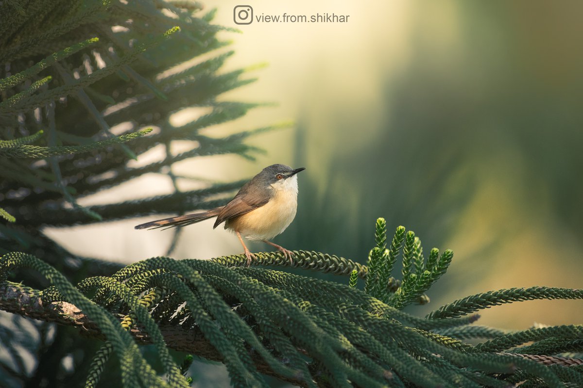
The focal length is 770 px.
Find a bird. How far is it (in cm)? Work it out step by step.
Pixel: (251, 209)
Edges: (135, 228), (296, 196)
Size in pixels = √((296 - 135)² + (228 - 196)²) = 164 px
Real size ≈ 11.3 cm
Distance = focal length × real size / size in pixels = 770 × 11.3 / 164 = 53.1 cm
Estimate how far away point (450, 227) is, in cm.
55.7
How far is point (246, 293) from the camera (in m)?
0.32
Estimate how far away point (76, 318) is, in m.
0.33
